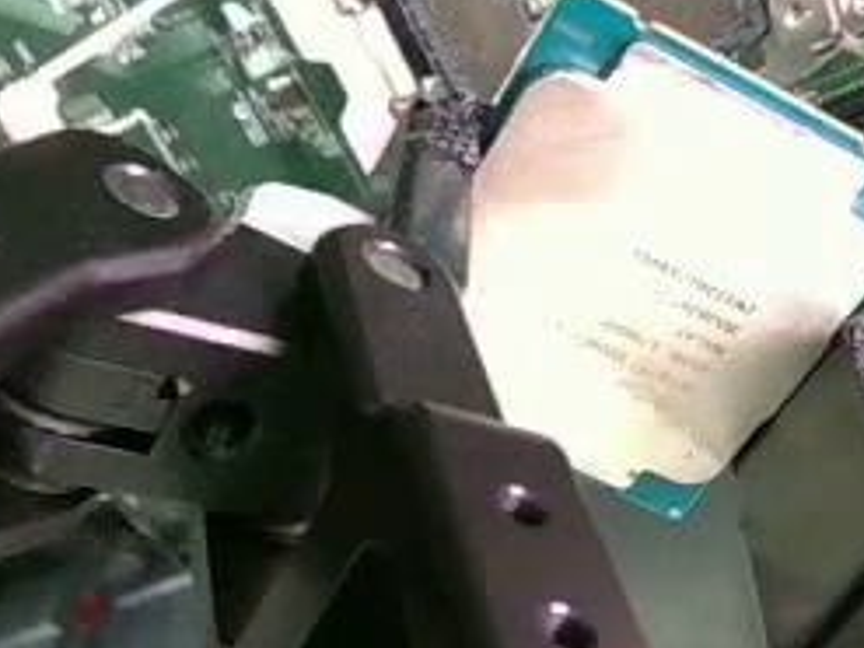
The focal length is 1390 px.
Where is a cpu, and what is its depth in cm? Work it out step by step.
Pixel: (683, 285)
Endpoints: (477, 165), (819, 356)
Apparent size = sqrt((819 - 477)^2 + (356 - 165)^2) = 392 px
Physical size: about 4.4 cm
Distance = focal length * physical size / apparent size = 1390 * 4.4 / 392 = 15.6 cm
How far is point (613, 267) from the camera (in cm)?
14.8
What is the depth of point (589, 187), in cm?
14.3
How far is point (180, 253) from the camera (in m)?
0.104
